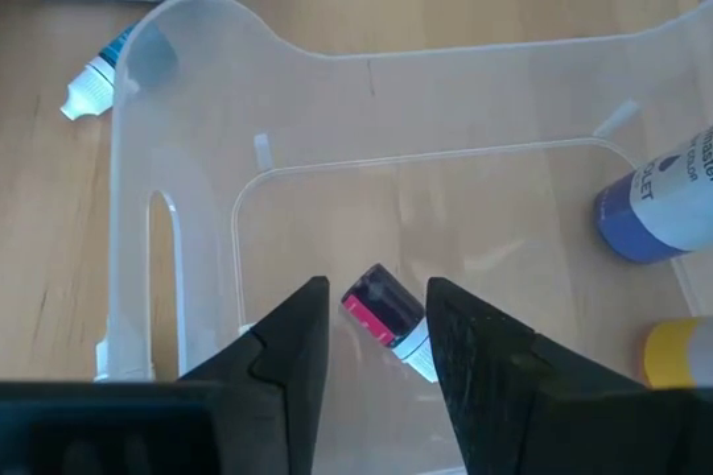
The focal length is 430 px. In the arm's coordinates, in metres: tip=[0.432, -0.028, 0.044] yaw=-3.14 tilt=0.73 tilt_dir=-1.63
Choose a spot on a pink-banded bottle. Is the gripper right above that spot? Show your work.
Pink-banded bottle: at (371, 293)
Going straight down, the gripper lands at: (363, 332)
Gap right in the image ≈ 0.002 m
Gap up in the image ≈ 0.012 m
Image right, in the arm's axes = (cos(yaw), sin(yaw)) = (cos(-3.14), sin(-3.14)) = (-1.000, -0.002)
Image up, in the arm's axes = (-sin(yaw), cos(yaw)) = (0.002, -1.000)
Move = gap right × image right + gap up × image up = 0.002 × (-1.000, -0.002) + 0.012 × (0.002, -1.000) = (-0.002, -0.012) m
Goal = tip + move = (0.432, -0.028) + (-0.002, -0.012) = (0.430, -0.040) m
Distance to move = √((-0.002)² + (-0.012)²) = 0.012 m
Lined up (within 0.02 m)? 0.012 < 0.02, so yes
